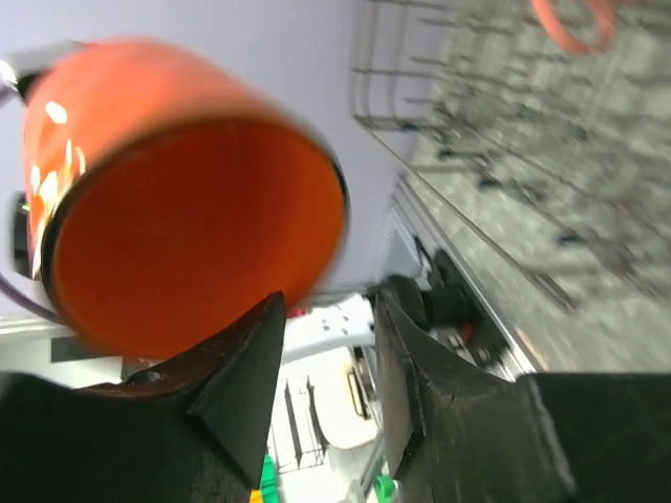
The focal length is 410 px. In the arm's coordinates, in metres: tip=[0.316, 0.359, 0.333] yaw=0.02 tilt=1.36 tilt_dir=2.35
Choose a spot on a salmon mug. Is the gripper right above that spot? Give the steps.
Salmon mug: pixel (182, 203)
Where the gripper would land: (328, 300)
Gap right in the image ≈ -0.043 m
Gap up in the image ≈ 0.035 m
Image right, in the arm's axes = (cos(yaw), sin(yaw)) = (cos(0.02), sin(0.02)) = (1.000, 0.020)
Image up, in the arm's axes = (-sin(yaw), cos(yaw)) = (-0.020, 1.000)
Move = gap right · image right + gap up · image up = -0.043 · (1.000, 0.020) + 0.035 · (-0.020, 1.000) = (-0.044, 0.034) m
Goal = tip + move = (0.316, 0.359) + (-0.044, 0.034) = (0.272, 0.393) m
Distance to move = √((-0.044)² + 0.034²) = 0.056 m
Lined up (within 0.02 m)? 0.056 ≥ 0.02, so no
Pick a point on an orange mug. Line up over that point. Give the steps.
Orange mug: pixel (553, 30)
Where the gripper would land: (328, 300)
Gap right in the image ≈ -0.109 m (measured parallel to the ground, though from here the point appears right of the landing spot)
Gap up in the image ≈ 0.161 m
Image right, in the arm's axes = (cos(yaw), sin(yaw)) = (cos(0.02), sin(0.02)) = (1.000, 0.020)
Image up, in the arm's axes = (-sin(yaw), cos(yaw)) = (-0.020, 1.000)
Move = gap right · image right + gap up · image up = -0.109 · (1.000, 0.020) + 0.161 · (-0.020, 1.000) = (-0.112, 0.159) m
Goal = tip + move = (0.316, 0.359) + (-0.112, 0.159) = (0.204, 0.518) m
Distance to move = √((-0.112)² + 0.159²) = 0.194 m
Already lined up (within 0.02 m)? 0.194 ≥ 0.02, so no
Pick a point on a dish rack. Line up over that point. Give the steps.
Dish rack: pixel (532, 147)
Where the gripper would land: (328, 300)
Gap right in the image ≈ -0.254 m (measured parallel to the ground, though from here the point appears right of the landing spot)
Gap up in the image ≈ 0.106 m
Image right, in the arm's axes = (cos(yaw), sin(yaw)) = (cos(0.02), sin(0.02)) = (1.000, 0.020)
Image up, in the arm's axes = (-sin(yaw), cos(yaw)) = (-0.020, 1.000)
Move = gap right · image right + gap up · image up = -0.254 · (1.000, 0.020) + 0.106 · (-0.020, 1.000) = (-0.256, 0.101) m
Goal = tip + move = (0.316, 0.359) + (-0.256, 0.101) = (0.060, 0.460) m
Distance to move = √((-0.256)² + 0.101²) = 0.275 m
Already lined up (within 0.02 m)? 0.275 ≥ 0.02, so no
